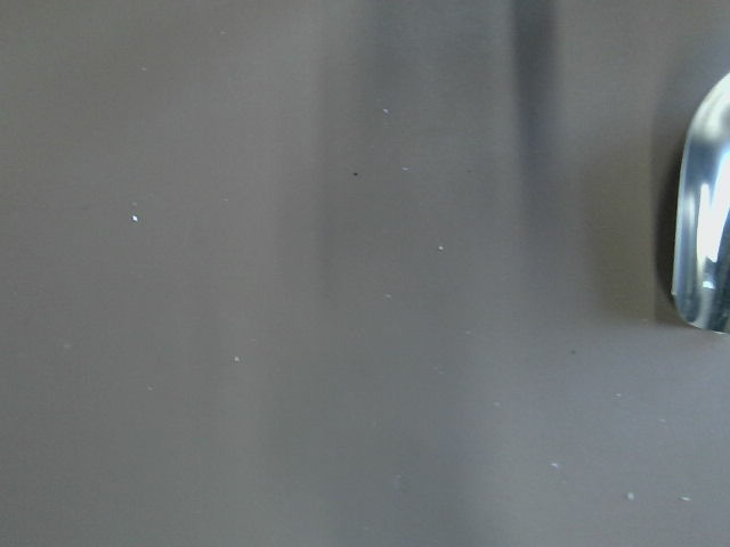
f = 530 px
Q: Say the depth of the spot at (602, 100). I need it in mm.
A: 309 mm
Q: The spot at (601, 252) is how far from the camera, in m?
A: 0.302 m
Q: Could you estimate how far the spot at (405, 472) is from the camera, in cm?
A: 30.9 cm
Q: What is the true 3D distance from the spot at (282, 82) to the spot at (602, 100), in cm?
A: 19.7 cm
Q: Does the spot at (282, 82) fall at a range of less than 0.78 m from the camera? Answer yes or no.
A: Yes
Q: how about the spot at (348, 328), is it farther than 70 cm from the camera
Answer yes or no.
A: No
